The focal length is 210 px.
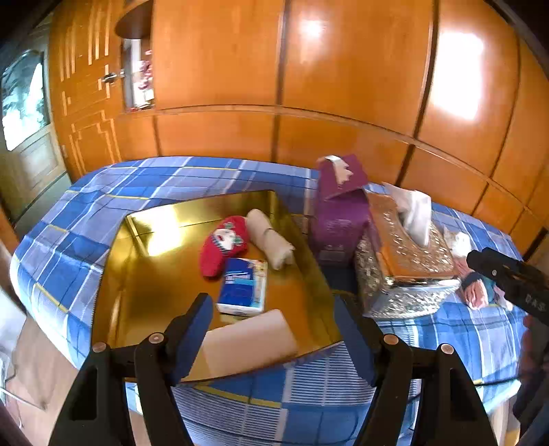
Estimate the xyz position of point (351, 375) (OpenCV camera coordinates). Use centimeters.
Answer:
(9.0, 15.4, 19.1)

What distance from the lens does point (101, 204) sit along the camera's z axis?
1.299ft

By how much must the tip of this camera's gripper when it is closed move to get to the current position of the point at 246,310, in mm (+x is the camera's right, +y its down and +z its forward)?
(-31, 47, 103)

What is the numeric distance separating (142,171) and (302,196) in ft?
1.56

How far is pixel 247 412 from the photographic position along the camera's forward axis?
162 millimetres

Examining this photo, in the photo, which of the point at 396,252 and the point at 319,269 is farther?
the point at 319,269

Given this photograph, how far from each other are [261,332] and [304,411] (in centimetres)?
10.3

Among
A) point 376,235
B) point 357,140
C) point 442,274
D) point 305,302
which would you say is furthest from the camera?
point 357,140

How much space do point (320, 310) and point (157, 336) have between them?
21.0cm

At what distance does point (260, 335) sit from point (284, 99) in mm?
516

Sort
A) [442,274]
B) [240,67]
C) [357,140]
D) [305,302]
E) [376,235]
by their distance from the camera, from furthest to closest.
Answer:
[357,140], [240,67], [305,302], [376,235], [442,274]

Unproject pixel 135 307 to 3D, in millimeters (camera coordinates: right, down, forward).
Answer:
(-192, 95, 237)

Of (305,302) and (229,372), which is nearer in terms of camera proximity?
(229,372)

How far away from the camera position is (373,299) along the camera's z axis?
21.5cm

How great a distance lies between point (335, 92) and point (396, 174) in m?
0.29

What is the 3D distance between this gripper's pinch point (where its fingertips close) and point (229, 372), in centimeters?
11.7

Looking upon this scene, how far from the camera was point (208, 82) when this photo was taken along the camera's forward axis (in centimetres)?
42.7

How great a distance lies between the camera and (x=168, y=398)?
4.3cm

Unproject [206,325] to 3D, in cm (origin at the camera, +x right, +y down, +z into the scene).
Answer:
(-3.4, 4.4, 9.7)

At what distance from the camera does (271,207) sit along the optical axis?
0.37 meters

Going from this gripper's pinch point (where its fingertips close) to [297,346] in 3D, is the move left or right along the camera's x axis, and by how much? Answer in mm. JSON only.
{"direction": "right", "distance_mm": 26}

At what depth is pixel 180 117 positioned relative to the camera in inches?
19.85

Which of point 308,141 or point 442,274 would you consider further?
point 308,141

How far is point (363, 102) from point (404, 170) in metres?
0.23

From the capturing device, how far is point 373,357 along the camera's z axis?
0.06 m

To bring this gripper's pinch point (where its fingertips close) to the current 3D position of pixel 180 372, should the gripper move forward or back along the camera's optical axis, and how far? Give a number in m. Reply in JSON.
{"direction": "back", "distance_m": 0.067}

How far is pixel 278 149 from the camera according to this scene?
21.45 inches
